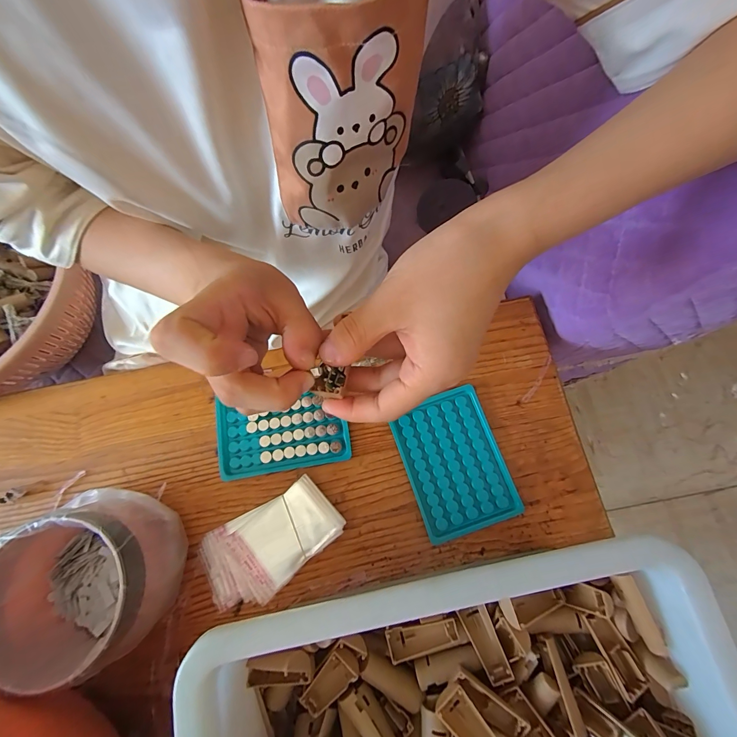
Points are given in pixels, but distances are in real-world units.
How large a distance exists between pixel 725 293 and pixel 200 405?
0.488 metres

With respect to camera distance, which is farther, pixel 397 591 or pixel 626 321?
pixel 626 321

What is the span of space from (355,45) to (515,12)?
0.378 m

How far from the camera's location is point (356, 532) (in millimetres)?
332

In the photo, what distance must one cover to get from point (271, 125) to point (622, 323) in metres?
0.343

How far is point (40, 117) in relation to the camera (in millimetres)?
171

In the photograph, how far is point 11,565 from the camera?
0.271m

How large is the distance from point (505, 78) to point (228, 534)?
58.8 cm

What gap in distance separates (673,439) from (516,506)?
77.1 cm

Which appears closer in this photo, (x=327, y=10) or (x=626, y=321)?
(x=327, y=10)

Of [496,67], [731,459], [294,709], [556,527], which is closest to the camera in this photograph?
[294,709]

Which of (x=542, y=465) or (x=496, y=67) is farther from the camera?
(x=496, y=67)

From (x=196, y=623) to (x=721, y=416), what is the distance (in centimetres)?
113.8

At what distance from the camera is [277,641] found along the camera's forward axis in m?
0.210

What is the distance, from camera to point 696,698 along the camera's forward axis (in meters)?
0.207

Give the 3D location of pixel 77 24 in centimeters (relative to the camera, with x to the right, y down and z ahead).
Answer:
(-12.6, -14.9, 14.9)

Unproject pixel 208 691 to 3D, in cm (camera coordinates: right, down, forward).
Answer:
(-9.5, 19.0, 20.3)

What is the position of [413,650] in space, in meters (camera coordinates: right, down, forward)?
(0.032, 0.200, 0.245)

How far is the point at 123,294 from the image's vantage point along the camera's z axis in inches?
14.41

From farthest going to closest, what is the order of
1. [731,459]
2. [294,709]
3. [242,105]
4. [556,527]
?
[731,459] > [556,527] > [294,709] > [242,105]

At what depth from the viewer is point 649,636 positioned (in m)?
0.221

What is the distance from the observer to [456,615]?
0.811 ft

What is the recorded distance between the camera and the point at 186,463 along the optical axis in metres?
0.354
